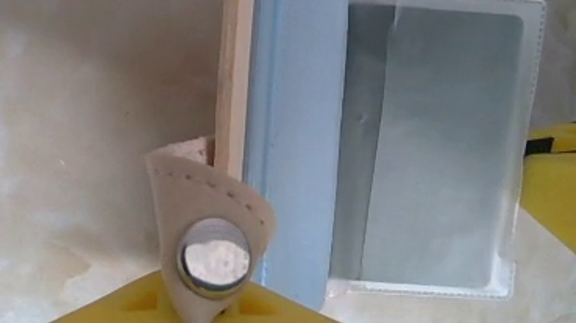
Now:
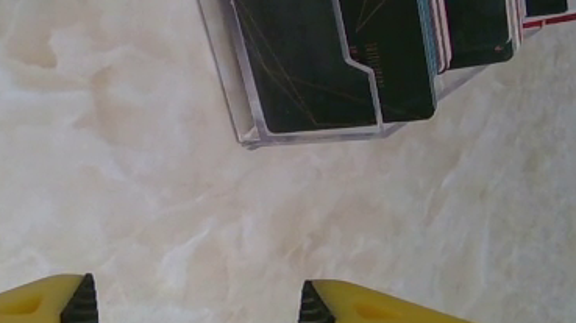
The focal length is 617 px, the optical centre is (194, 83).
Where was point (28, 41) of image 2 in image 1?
[563, 9]
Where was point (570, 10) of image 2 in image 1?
out of view
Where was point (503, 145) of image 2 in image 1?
out of view
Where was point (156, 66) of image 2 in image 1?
out of view
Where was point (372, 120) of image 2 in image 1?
out of view
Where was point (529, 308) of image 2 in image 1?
out of view
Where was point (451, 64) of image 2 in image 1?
out of view
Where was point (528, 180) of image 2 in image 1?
out of view
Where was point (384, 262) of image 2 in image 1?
out of view
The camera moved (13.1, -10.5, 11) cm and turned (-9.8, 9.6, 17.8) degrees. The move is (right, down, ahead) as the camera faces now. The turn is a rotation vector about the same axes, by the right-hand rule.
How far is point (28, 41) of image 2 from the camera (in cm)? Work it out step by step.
Match in image 1: (563, 9)
Lens distortion: small
With the camera's turn undone = (563, 9) rotated by (9.8, -9.6, -17.8) degrees = (396, -182)
Shift in x = 396 − 28 = 368 px
Pixels from centre = 396 − 194 = 202 px
Depth = (focal length × move right − pixels from centre × move ahead) / shift = (617 × 13.1 − 202 × 11) / 368 = (8082.7 − 2222) / 368 = 5860.7 / 368 = 15.9 cm
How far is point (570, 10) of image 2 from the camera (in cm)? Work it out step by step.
Match in image 1: out of view, so can't triangulate
Depth by eye ≈ 21.2 cm
